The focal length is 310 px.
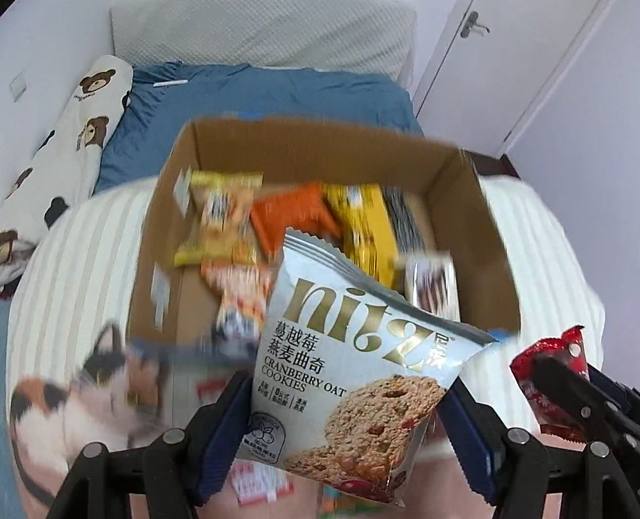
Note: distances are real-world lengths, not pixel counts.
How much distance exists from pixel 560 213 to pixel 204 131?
2.088 meters

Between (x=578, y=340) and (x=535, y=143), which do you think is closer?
(x=578, y=340)

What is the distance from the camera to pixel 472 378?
1.019 ft

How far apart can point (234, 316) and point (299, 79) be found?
133.3cm

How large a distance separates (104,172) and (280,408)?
1.115 m

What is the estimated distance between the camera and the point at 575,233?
4.640 ft

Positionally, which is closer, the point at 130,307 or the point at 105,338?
the point at 130,307

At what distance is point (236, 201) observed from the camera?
12.98 inches

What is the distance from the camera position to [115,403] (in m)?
0.231

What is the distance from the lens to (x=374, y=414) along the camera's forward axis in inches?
3.38

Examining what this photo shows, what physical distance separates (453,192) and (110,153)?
44.05 inches

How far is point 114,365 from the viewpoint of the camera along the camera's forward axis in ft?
0.821

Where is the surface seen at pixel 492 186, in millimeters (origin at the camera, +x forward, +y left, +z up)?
(456, -293, 133)

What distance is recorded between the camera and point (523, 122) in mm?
1699

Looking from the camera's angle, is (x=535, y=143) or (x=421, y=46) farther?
(x=535, y=143)

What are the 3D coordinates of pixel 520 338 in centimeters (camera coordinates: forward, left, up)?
(33.1, -26.5, -9.9)

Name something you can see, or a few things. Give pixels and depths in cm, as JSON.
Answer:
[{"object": "open cardboard box", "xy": [471, 234], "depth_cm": 33.0}, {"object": "silver cranberry oat cookie packet", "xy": [357, 383], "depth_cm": 8.8}]

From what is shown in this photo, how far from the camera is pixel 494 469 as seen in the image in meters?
0.056
